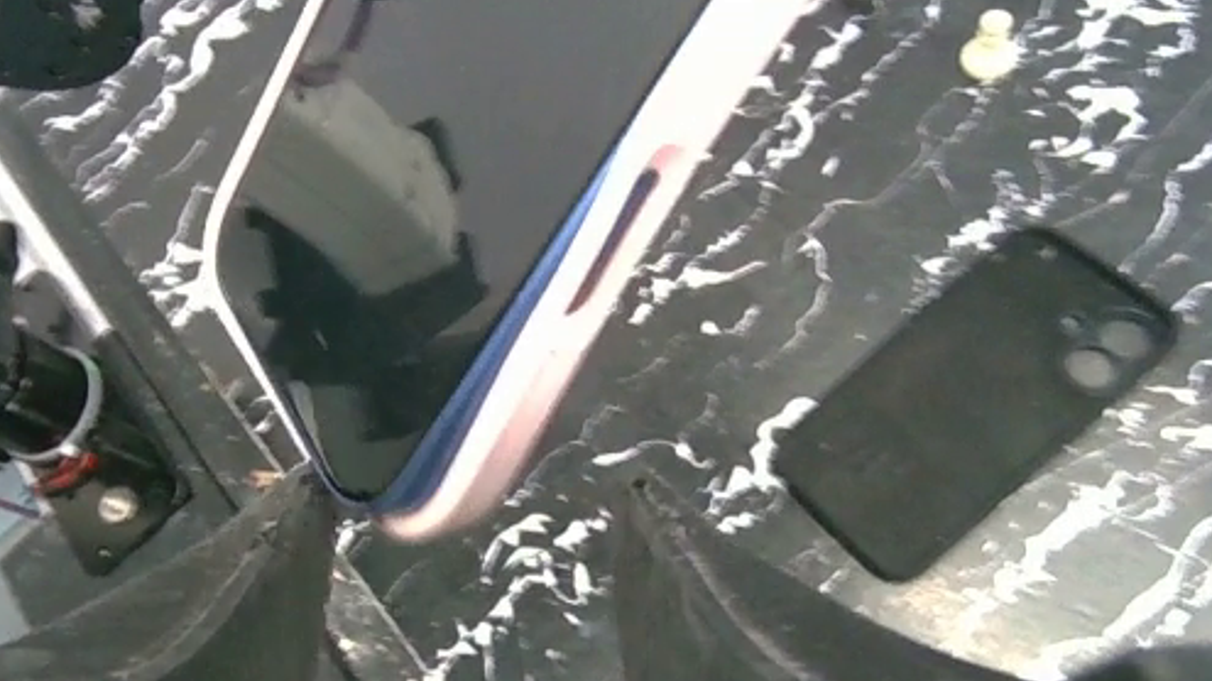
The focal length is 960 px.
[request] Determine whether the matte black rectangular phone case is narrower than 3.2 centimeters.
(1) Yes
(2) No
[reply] 2
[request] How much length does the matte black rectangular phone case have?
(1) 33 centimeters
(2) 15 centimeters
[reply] 2
